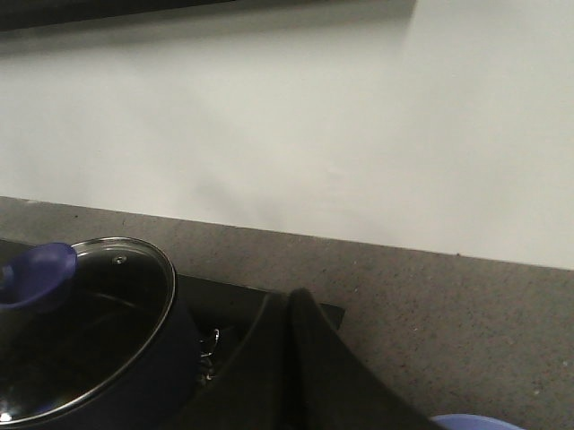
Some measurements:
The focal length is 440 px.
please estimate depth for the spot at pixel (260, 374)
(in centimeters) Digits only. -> 7.5
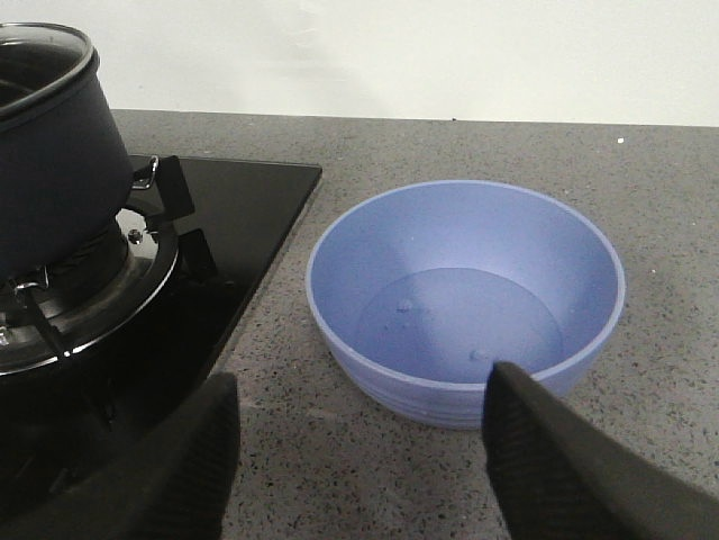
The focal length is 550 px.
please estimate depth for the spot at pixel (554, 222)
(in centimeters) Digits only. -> 29.9
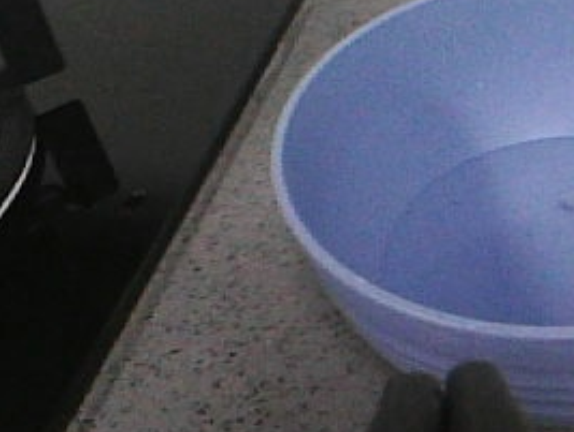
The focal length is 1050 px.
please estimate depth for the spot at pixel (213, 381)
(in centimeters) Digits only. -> 31.6
